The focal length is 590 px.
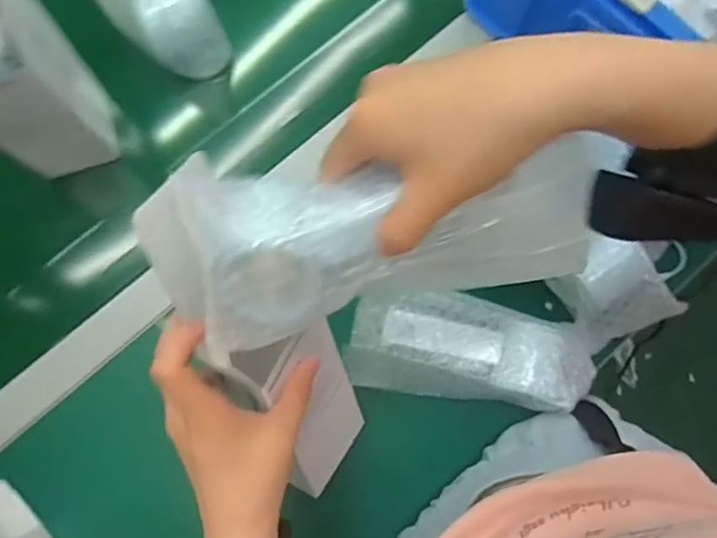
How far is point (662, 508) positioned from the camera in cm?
28.8

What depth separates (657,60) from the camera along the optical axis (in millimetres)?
222

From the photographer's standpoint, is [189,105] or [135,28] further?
[189,105]

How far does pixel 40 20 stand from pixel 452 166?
1.273ft

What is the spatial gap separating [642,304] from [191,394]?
14.82 inches

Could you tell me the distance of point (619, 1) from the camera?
1.387ft

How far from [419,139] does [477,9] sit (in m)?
0.406

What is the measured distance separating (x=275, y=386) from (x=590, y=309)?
0.946 feet

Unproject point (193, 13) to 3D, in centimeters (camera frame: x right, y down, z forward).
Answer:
(-14.7, -22.8, 52.3)

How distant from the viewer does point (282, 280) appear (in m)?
0.284

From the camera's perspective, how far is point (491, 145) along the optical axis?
225mm

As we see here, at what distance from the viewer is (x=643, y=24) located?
42.1 centimetres

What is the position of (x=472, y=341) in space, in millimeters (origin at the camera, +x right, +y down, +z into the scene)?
(94, 59, 481)

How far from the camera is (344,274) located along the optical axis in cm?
28.3

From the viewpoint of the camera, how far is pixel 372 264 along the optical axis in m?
0.281

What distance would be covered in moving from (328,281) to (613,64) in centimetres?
15.2

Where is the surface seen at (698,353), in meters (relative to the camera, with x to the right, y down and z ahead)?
(0.424, 0.106, 0.731)

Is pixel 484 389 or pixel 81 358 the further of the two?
pixel 81 358

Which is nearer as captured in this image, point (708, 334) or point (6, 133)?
point (6, 133)

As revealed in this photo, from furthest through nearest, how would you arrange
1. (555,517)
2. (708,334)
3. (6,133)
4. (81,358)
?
(708,334), (81,358), (6,133), (555,517)

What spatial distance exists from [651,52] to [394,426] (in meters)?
0.380

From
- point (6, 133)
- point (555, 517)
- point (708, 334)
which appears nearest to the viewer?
point (555, 517)

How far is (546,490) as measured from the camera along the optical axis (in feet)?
1.068
